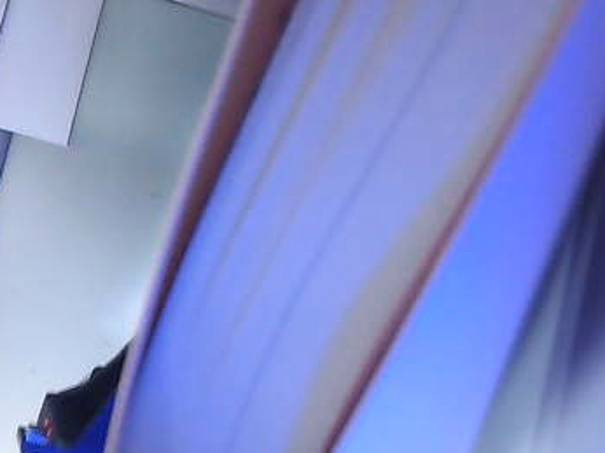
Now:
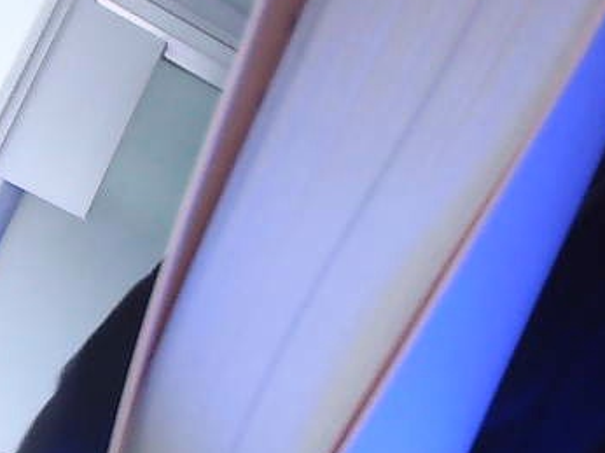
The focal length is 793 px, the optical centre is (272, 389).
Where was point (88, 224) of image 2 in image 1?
[72, 153]
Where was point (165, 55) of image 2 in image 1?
out of view
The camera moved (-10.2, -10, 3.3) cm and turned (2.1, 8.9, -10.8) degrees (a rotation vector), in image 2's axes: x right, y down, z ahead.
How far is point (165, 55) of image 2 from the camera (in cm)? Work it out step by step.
Match in image 1: out of view, so can't triangulate
Depth by eye ~ 74.4 cm
